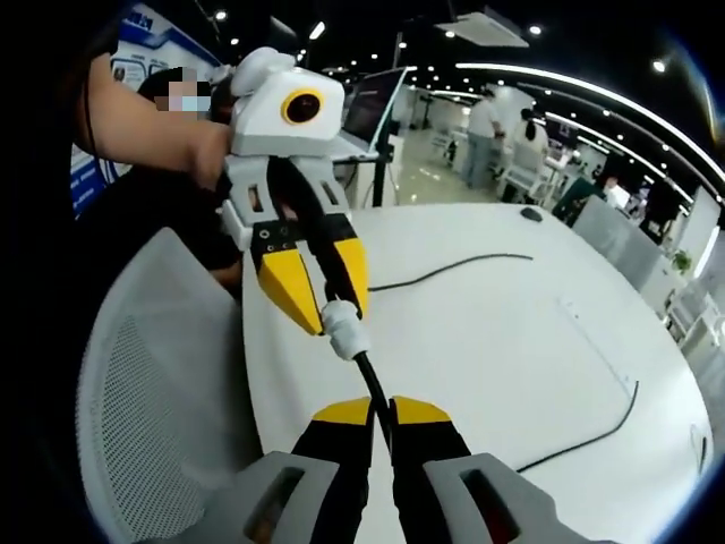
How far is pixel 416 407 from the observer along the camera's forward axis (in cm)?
9.2

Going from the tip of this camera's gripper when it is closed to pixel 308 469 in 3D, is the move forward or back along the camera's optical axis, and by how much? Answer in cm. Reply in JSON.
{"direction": "back", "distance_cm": 7.9}

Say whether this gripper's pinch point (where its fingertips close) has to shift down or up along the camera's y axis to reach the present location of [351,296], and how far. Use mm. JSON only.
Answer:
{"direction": "up", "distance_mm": 53}

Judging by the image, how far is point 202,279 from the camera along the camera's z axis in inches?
11.72

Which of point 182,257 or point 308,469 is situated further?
point 182,257

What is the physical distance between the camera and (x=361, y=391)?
262 millimetres

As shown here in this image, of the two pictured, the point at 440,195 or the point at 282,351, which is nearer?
the point at 282,351

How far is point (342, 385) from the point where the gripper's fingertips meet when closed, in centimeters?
15.8

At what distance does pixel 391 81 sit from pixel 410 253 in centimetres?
43.0

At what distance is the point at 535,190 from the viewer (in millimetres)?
2123

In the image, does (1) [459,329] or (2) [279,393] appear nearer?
(2) [279,393]

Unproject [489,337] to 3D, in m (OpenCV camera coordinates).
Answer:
(0.181, 0.086, 0.335)

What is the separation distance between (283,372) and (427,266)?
1.035 ft

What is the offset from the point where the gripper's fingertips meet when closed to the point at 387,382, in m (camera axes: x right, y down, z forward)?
(0.014, 0.061, 0.149)

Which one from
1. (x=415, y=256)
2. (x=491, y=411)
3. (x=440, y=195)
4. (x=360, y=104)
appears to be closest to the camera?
(x=491, y=411)

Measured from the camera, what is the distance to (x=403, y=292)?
0.394 m

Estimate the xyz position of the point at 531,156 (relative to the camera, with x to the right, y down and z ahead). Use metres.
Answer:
(1.834, -1.444, 2.048)

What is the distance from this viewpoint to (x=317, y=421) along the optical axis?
77mm

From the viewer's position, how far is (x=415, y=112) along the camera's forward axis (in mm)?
4477

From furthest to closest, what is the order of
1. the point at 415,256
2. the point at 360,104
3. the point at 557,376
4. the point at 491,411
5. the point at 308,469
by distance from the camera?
the point at 360,104 > the point at 415,256 > the point at 557,376 > the point at 491,411 > the point at 308,469

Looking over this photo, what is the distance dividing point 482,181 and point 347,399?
376.5 cm

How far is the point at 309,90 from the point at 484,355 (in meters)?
0.360

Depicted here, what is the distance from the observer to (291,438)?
0.209 metres

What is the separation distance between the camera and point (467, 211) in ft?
2.265

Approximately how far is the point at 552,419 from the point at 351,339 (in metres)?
0.327

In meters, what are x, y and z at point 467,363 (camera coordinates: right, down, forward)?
(0.130, 0.112, 0.300)

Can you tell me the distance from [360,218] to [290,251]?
1.529 feet
